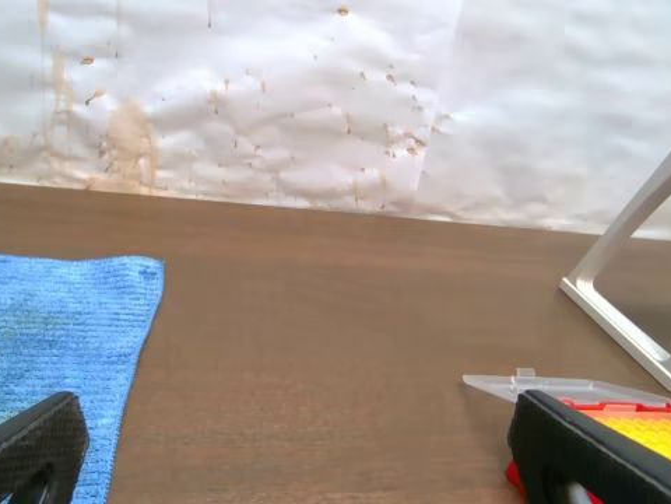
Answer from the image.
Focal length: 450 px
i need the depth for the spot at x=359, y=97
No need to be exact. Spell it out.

five hundred eighty-six millimetres

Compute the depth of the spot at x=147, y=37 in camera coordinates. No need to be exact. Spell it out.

five hundred six millimetres

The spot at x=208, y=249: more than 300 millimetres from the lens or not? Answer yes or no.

yes

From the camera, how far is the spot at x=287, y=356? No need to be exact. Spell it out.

three hundred sixty-six millimetres

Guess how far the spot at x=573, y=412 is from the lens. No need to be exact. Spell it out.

eighty-five millimetres

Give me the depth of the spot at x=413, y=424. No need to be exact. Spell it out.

three hundred thirty millimetres

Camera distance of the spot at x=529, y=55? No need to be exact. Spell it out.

six hundred nine millimetres

